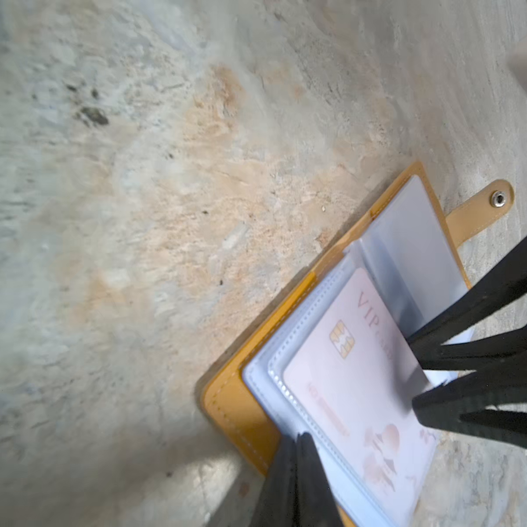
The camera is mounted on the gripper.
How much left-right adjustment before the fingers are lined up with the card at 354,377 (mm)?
right 24
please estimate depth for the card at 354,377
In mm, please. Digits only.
110
